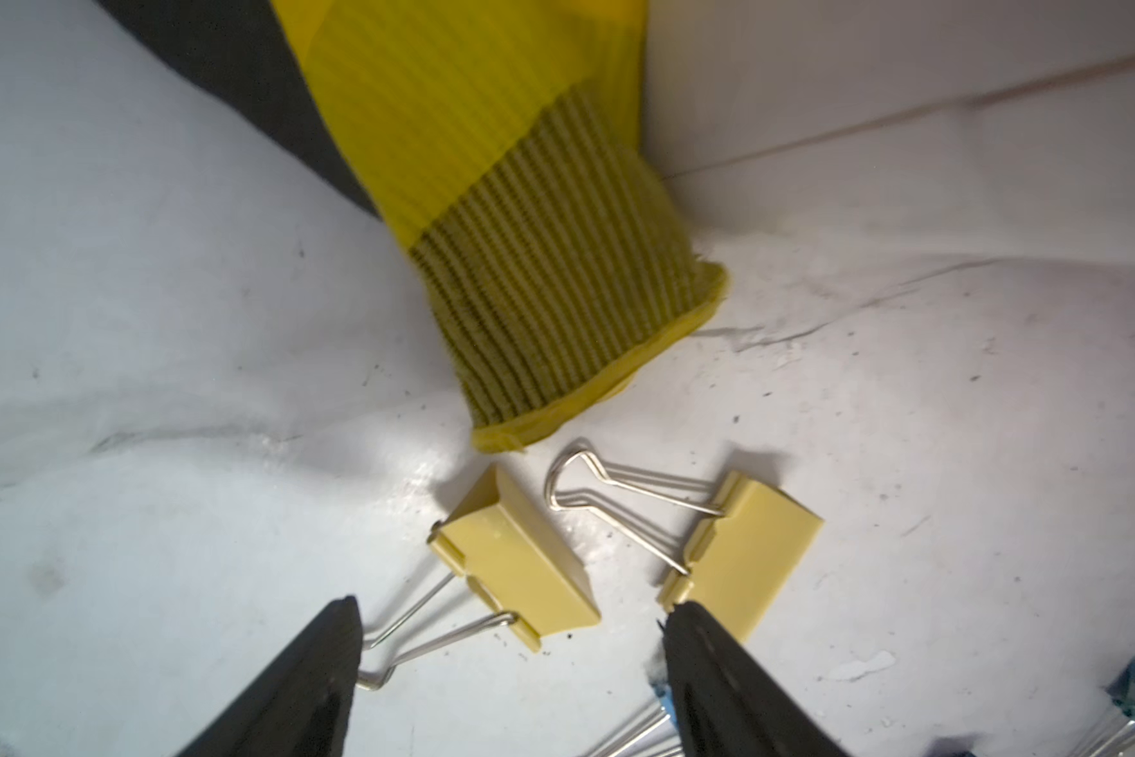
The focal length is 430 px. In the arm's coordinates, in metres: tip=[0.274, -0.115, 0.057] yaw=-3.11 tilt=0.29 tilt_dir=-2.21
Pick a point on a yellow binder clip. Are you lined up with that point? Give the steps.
Yellow binder clip: at (516, 569)
Where the gripper would land: (504, 551)
Gap right in the picture ≈ 0.004 m
Gap up in the picture ≈ -0.007 m
Picture right, in the arm's axes = (cos(yaw), sin(yaw)) = (cos(-3.11), sin(-3.11)) = (-1.000, -0.032)
Picture up, in the arm's axes = (-sin(yaw), cos(yaw)) = (0.032, -1.000)
Move = gap right × picture right + gap up × picture up = 0.004 × (-1.000, -0.032) + (-0.007) × (0.032, -1.000) = (-0.004, 0.007) m
Target = tip + move = (0.274, -0.115) + (-0.004, 0.007) = (0.270, -0.108) m
Length of the move = √((-0.004)² + 0.007²) = 0.008 m
Lined up (within 0.02 m)? 0.008 < 0.02, so yes
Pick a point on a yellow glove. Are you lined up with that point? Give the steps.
Yellow glove: at (513, 199)
Where the gripper would land: (504, 551)
Gap right in the picture ≈ 0.001 m
Gap up in the picture ≈ 0.083 m
Picture right, in the arm's axes = (cos(yaw), sin(yaw)) = (cos(-3.11), sin(-3.11)) = (-1.000, -0.032)
Picture up, in the arm's axes = (-sin(yaw), cos(yaw)) = (0.032, -1.000)
Move = gap right × picture right + gap up × picture up = 0.001 × (-1.000, -0.032) + 0.083 × (0.032, -1.000) = (0.002, -0.083) m
Target = tip + move = (0.274, -0.115) + (0.002, -0.083) = (0.276, -0.198) m
Length of the move = √(0.002² + (-0.083)²) = 0.083 m
Lined up (within 0.02 m)? 0.083 ≥ 0.02, so no
